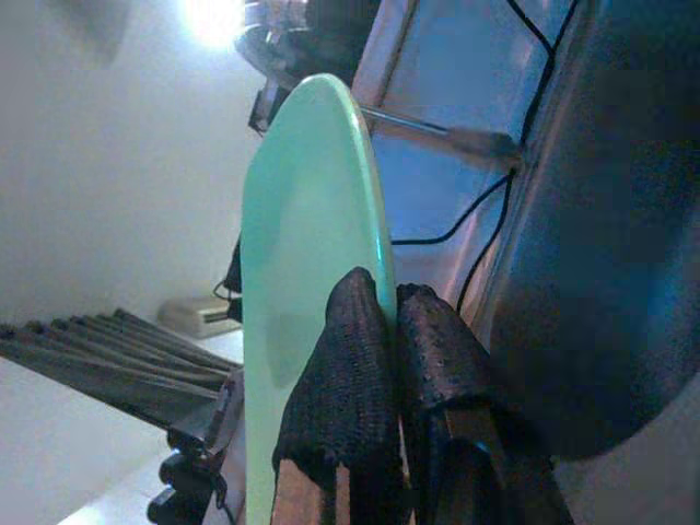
- depth reading for the spot at pixel column 489, row 91: 55.5 centimeters
- farther item, the spot at pixel column 567, row 229 vs the spot at pixel column 365, row 191: the spot at pixel column 567, row 229
- the spot at pixel column 444, row 41 depth (from camera): 55.9 centimeters
